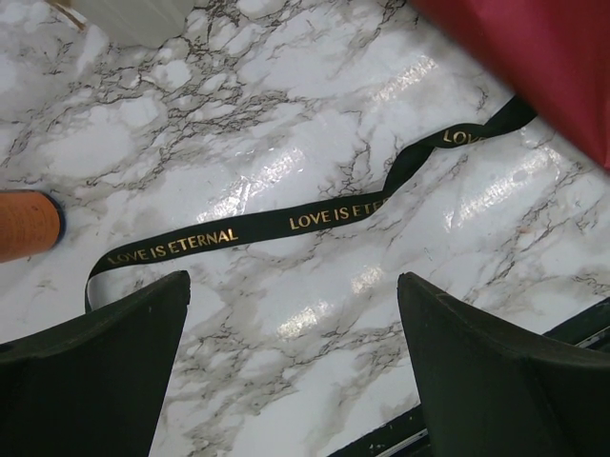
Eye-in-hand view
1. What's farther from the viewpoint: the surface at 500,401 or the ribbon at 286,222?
The ribbon at 286,222
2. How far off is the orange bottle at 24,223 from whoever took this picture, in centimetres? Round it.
27 centimetres
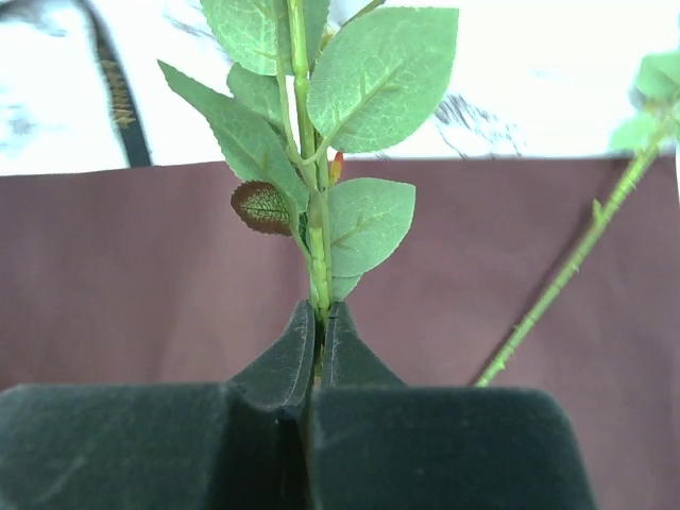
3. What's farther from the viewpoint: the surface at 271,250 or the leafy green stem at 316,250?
The surface at 271,250
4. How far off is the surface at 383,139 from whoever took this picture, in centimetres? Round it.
11 centimetres
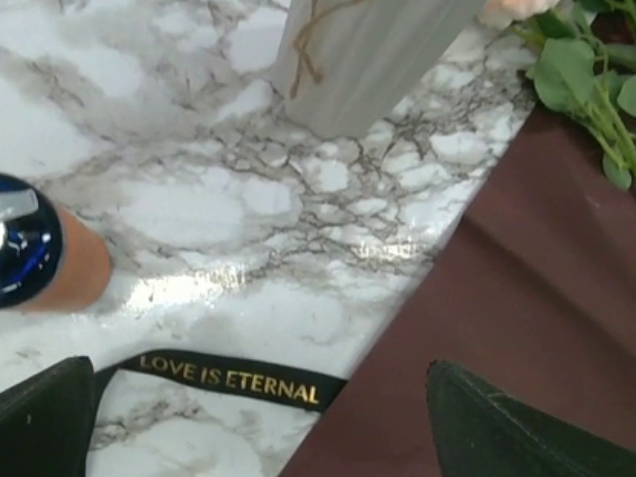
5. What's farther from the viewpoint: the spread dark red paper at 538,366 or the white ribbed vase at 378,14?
The spread dark red paper
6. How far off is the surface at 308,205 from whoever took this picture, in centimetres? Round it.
39 centimetres
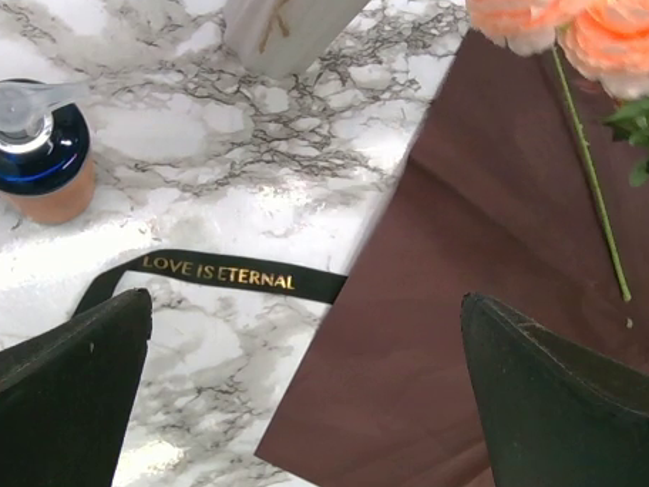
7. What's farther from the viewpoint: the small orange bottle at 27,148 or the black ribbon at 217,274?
The black ribbon
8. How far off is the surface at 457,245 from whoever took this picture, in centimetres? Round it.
50 centimetres
